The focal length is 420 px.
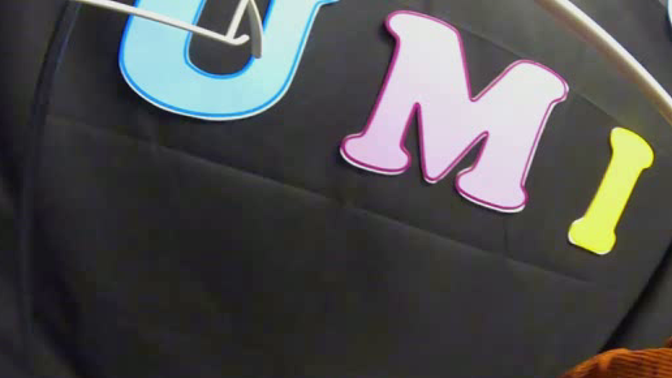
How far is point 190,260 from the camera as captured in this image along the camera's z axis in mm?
664

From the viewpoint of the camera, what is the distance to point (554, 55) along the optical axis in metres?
0.650

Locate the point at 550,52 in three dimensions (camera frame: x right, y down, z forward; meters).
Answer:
(0.386, -0.287, 0.648)

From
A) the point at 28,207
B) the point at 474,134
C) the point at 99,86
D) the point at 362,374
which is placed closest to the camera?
the point at 28,207

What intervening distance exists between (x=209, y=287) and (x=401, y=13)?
2.000 ft

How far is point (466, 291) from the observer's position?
2.423 ft

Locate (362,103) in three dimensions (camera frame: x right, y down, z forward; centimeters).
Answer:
(4.2, -15.2, 63.9)

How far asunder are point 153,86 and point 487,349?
85.2 cm

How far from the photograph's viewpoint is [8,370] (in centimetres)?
66.0

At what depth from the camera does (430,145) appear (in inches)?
26.32

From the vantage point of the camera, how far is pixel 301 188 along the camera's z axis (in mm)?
659

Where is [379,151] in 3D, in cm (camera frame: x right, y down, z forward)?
(7.0, -6.8, 66.2)

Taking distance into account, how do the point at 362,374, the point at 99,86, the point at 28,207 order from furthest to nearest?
the point at 362,374 > the point at 99,86 > the point at 28,207

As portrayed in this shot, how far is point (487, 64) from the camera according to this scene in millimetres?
644

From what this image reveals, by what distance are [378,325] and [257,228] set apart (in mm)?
308

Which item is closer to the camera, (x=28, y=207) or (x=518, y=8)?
(x=28, y=207)

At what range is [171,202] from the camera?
637mm

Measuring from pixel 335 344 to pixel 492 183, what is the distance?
44.6 centimetres

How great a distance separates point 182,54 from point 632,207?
0.935m

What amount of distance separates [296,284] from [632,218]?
73.8 centimetres

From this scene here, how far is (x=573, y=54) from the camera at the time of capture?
651mm

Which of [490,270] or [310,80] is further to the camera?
[490,270]

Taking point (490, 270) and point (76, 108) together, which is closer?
point (76, 108)
